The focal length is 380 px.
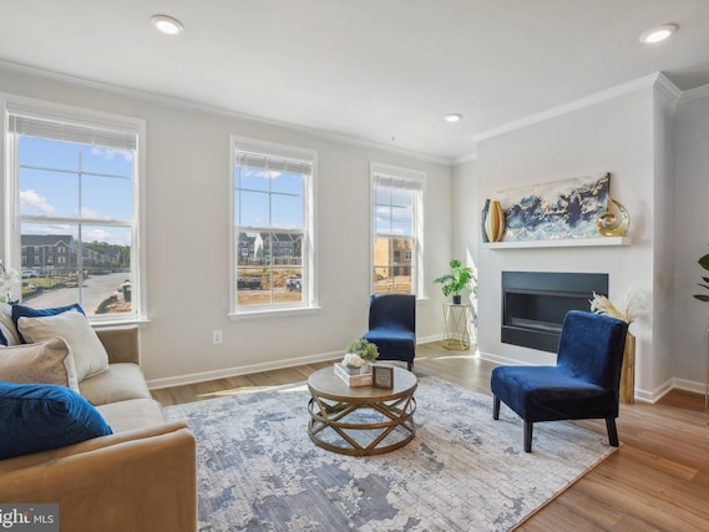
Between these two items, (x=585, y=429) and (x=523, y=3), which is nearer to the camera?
(x=523, y=3)

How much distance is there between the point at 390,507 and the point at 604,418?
1.51m

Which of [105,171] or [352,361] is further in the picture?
[105,171]

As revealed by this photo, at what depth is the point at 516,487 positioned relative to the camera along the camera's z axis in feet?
6.46

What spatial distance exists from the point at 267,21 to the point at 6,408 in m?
2.42

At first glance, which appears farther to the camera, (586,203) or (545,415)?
(586,203)

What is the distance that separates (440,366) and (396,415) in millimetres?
1838

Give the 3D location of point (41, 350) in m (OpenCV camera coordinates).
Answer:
(-1.19, 0.32, 1.52)

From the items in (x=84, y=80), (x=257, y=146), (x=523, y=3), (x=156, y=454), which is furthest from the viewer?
(x=257, y=146)

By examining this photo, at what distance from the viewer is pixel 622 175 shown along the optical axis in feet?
10.7

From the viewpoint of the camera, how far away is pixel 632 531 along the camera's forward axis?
163cm

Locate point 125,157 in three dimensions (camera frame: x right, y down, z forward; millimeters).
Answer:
(-2063, -980, 3550)

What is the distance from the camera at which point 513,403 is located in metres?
2.45

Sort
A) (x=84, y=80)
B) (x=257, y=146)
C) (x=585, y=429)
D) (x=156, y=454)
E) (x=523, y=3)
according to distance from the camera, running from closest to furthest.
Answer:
(x=156, y=454)
(x=523, y=3)
(x=585, y=429)
(x=84, y=80)
(x=257, y=146)

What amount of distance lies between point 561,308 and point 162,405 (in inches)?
149

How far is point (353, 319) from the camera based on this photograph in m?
4.76

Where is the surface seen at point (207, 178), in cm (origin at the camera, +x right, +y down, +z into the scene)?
(-144, -86, 385)

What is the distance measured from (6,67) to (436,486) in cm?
421

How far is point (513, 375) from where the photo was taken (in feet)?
8.32

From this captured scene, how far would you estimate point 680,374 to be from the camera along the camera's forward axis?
3.39 meters

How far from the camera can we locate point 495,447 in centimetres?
238

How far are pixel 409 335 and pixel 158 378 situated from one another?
242 centimetres

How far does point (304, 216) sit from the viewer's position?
4.48m
